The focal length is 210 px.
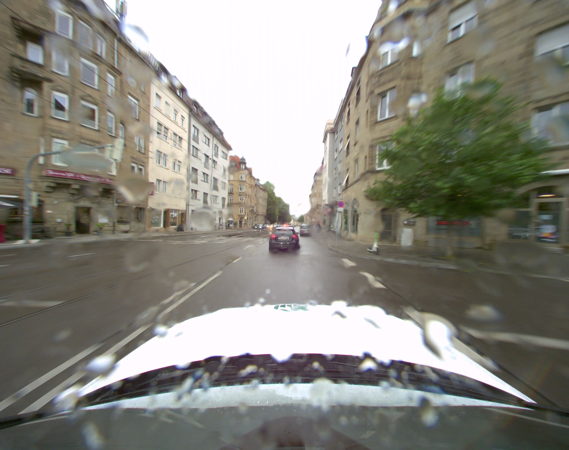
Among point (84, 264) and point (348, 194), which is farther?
point (348, 194)

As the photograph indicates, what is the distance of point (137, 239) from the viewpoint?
20108 mm

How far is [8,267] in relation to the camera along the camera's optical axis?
684 centimetres

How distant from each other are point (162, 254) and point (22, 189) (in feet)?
49.7

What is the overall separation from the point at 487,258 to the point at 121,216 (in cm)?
2889

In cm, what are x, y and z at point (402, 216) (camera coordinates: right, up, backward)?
(773, 48, -1451)

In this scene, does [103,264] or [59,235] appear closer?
[103,264]

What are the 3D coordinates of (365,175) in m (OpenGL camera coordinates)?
(5.79, 3.59, -16.00)

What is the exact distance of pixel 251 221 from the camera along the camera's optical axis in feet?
258

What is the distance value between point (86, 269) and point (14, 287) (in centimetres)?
199

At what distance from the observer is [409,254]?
33.6ft

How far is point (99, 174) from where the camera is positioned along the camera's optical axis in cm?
1828

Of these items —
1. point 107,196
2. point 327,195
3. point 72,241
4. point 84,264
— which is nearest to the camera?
point 84,264

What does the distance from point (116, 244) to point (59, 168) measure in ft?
27.2

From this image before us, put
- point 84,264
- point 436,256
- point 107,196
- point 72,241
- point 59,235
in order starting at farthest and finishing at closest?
1. point 107,196
2. point 59,235
3. point 72,241
4. point 436,256
5. point 84,264

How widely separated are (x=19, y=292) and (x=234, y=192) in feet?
211

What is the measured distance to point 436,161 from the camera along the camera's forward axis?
7.71 metres

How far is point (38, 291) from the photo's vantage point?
484 cm

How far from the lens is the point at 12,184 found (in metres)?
15.4

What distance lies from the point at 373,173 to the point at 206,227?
34.7 m

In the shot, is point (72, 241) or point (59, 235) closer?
point (72, 241)

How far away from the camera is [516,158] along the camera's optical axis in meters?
7.13

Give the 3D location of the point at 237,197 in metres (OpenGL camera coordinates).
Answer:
(-15.87, 8.05, -66.74)
